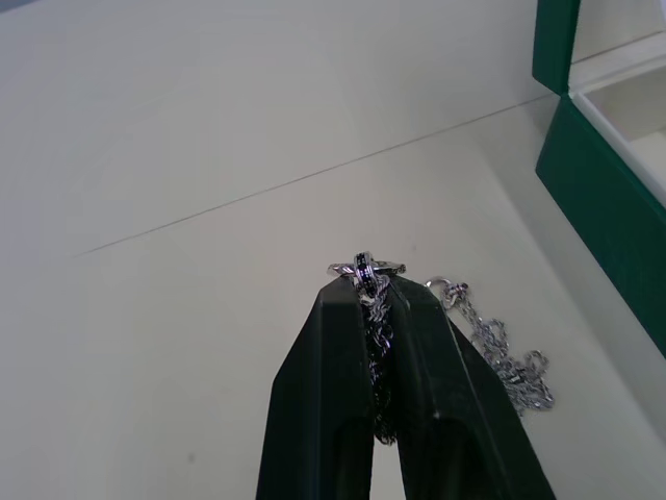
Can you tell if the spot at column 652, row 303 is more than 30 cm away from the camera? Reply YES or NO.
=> NO.
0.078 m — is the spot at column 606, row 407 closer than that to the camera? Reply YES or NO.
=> NO.
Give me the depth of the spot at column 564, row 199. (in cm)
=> 22.1 cm or so.
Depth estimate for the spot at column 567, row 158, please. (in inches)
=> That's 8.2 in.
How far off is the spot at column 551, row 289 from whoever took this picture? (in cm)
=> I'd estimate 21.4 cm.
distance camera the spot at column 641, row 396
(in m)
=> 0.184 m from the camera.
